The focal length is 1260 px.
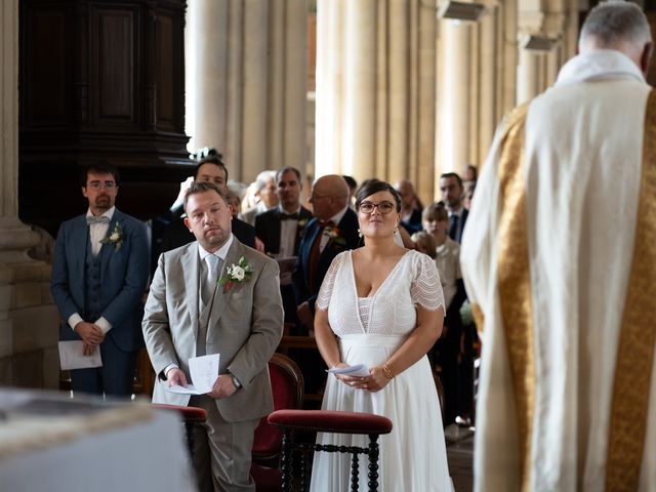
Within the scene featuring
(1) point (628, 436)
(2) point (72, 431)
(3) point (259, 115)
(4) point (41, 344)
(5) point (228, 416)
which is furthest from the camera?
(3) point (259, 115)

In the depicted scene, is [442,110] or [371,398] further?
[442,110]

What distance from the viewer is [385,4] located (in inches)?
737

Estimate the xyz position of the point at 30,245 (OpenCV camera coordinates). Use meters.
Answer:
(-1.71, 0.00, 7.22)

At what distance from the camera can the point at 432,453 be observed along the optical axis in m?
5.98

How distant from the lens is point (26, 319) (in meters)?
6.98

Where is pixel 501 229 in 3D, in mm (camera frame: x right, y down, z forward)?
(567, -55, 4098)

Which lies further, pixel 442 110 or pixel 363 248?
pixel 442 110

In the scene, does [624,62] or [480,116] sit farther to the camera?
[480,116]

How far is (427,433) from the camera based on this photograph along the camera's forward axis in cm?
598

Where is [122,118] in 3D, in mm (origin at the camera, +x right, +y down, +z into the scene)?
(-1283, -797, 7844)

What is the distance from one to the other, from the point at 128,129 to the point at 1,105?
1074mm

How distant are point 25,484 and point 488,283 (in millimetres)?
2546

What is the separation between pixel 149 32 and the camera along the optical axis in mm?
7930

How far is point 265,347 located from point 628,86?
2.26 meters

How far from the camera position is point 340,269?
611cm

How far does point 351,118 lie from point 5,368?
38.7 feet

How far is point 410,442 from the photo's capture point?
592cm

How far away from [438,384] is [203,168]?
1999 mm

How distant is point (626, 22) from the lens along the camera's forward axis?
4.07 meters

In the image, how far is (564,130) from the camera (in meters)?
3.99

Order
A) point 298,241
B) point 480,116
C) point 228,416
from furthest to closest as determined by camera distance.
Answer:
point 480,116, point 298,241, point 228,416

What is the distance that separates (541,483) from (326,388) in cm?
219
